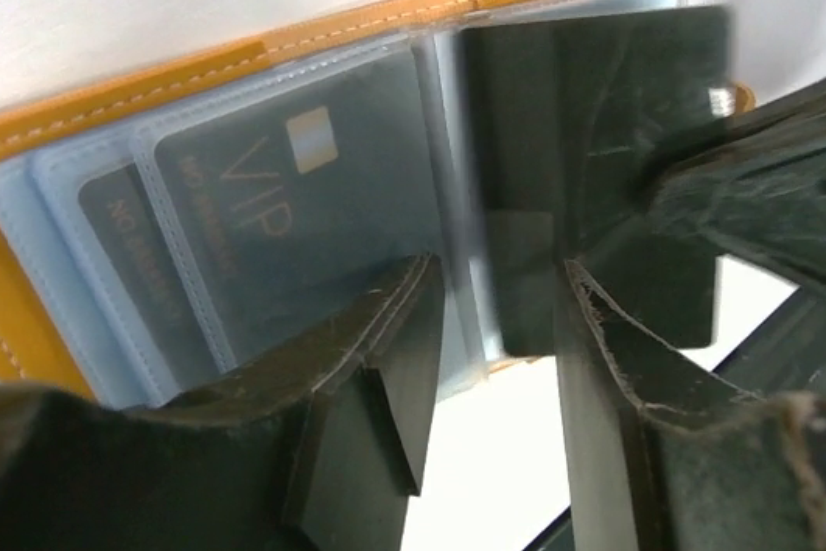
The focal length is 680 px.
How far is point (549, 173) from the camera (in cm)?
14.6
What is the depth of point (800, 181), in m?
0.131
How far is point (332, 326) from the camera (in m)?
0.100
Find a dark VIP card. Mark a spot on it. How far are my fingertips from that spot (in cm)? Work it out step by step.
Where the fingertips would meet: pixel (493, 269), depth ≈ 14.9 cm
Dark VIP card: pixel (297, 175), depth ≈ 12.4 cm
Forward = object depth - fingertip depth = 12.4 - 14.9 = -2.5 cm
Right of the fingertips ≈ -3.5 cm
Down from the fingertips ≈ -2.0 cm
Total distance = √(forward² + right² + down²) = √((-2.5)² + (-3.5)² + (-2.0)²) = 4.7 cm
